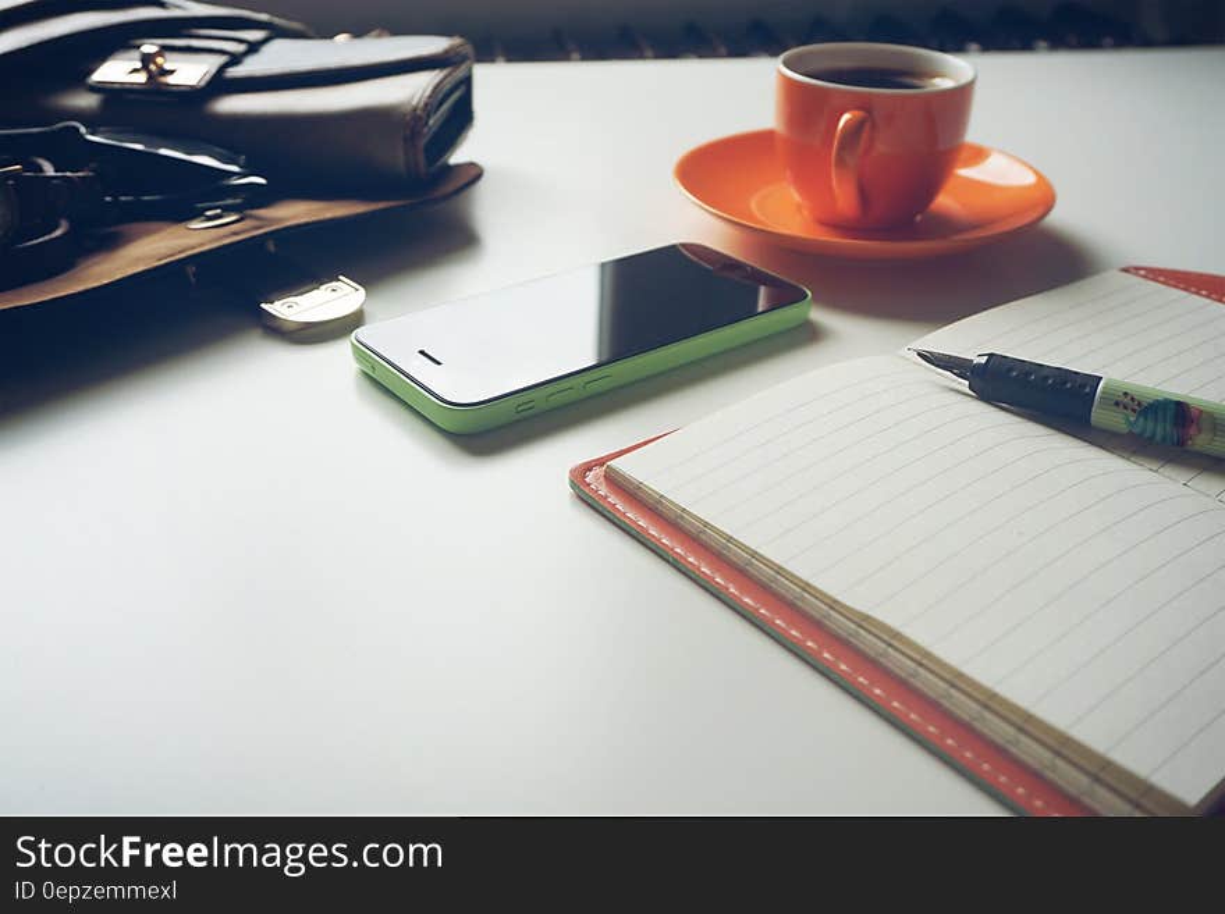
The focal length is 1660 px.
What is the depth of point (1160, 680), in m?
0.360
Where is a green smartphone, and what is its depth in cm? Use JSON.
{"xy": [574, 335], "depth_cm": 47.5}
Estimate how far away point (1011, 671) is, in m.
0.361
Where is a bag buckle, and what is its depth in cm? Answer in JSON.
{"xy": [151, 70], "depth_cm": 56.0}
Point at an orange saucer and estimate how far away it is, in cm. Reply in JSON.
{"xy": [934, 233], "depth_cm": 55.4}
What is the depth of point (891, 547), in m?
0.393
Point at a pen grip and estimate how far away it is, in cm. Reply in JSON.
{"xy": [1034, 386], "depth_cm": 44.1}
